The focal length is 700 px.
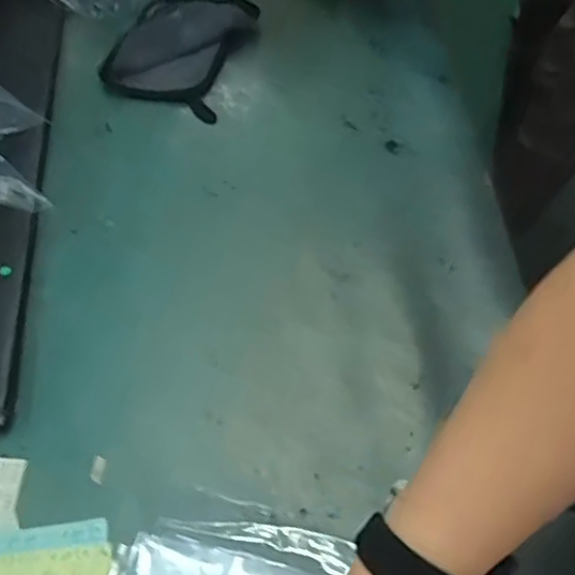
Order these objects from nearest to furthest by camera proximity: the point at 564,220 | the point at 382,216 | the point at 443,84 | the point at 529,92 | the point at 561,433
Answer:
the point at 561,433, the point at 382,216, the point at 443,84, the point at 529,92, the point at 564,220

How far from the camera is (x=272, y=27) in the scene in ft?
2.725

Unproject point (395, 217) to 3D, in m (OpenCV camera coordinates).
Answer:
(0.101, -0.065, 0.678)

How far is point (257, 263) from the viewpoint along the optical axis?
25.71 inches

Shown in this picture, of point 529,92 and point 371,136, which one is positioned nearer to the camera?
point 371,136

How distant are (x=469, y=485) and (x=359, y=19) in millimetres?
639

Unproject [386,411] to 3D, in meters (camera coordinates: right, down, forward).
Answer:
(0.079, 0.100, 0.566)

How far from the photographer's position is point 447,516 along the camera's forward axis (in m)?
0.330

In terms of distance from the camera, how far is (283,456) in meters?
0.545

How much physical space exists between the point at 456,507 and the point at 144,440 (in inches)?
11.71

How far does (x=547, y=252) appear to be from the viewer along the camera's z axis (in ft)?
4.602

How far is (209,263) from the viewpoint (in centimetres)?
65.7

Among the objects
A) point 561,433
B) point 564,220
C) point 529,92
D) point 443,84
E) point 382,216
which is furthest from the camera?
point 564,220

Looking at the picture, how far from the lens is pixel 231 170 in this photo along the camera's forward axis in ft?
2.351

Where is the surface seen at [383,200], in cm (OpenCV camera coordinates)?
(9.2, -8.2, 69.0)

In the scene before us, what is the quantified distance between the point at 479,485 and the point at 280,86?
1.818ft

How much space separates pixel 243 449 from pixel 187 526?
2.89 inches

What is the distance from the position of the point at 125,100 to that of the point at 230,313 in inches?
11.83

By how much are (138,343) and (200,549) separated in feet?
0.622

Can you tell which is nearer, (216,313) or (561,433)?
(561,433)

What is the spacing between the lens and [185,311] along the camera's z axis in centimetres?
62.4

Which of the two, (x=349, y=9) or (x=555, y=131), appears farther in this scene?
(x=555, y=131)

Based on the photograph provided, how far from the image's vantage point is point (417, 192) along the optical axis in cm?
69.6
